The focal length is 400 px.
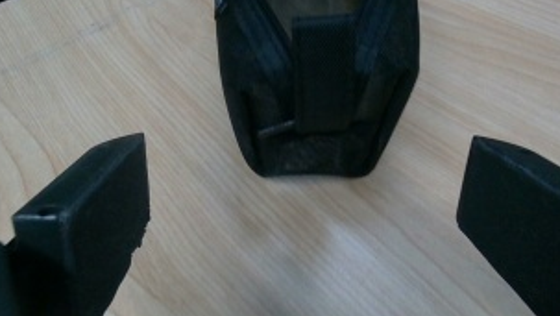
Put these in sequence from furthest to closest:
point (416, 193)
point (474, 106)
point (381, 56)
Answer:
point (474, 106) > point (416, 193) > point (381, 56)

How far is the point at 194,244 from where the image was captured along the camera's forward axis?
16.3 cm

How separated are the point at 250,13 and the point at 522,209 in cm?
10.1

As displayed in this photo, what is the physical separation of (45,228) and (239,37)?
0.313ft

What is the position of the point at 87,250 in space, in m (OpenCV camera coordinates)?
(-0.033, 0.016, 0.068)

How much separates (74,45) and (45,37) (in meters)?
0.02

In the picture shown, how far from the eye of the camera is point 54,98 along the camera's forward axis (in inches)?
8.46

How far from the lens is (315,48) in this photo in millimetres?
123

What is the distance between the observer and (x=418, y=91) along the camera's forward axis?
8.44 inches

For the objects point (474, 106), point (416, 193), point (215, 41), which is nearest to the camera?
point (416, 193)

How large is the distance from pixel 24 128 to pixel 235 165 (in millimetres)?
115

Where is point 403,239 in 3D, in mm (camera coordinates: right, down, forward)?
(49, 32, 164)

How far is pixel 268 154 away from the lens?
164 millimetres

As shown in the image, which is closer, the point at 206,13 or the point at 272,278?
the point at 272,278

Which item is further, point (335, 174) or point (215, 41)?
point (215, 41)

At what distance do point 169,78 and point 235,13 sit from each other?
0.317 feet

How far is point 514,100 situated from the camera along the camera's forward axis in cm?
21.0

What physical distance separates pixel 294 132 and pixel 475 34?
0.524 ft

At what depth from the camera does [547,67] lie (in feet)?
0.74

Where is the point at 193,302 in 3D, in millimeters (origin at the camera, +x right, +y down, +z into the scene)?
(-32, 53, 150)

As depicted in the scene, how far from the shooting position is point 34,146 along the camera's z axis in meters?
0.20

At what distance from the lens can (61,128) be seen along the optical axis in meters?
0.20
